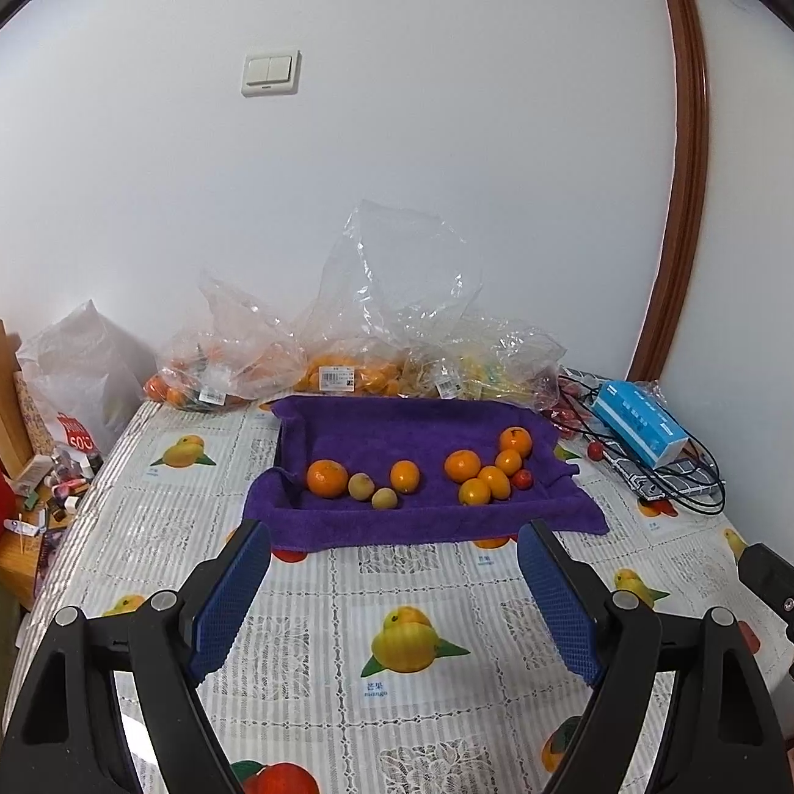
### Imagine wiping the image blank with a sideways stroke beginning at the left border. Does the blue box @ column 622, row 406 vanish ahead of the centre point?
no

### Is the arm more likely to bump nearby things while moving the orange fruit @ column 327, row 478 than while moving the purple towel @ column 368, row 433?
no

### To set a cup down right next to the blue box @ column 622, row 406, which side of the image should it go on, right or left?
right

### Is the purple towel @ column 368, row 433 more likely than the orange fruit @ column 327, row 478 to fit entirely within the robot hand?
no

